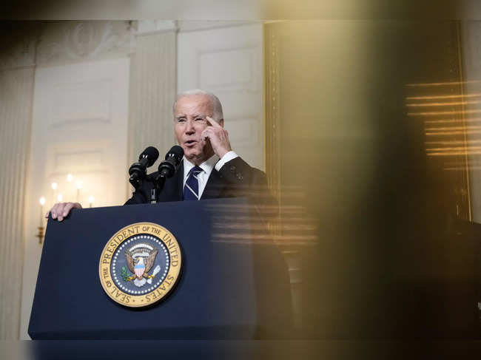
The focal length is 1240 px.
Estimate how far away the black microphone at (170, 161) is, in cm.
477.1
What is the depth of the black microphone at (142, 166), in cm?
480.5
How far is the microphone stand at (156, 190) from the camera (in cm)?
469.1
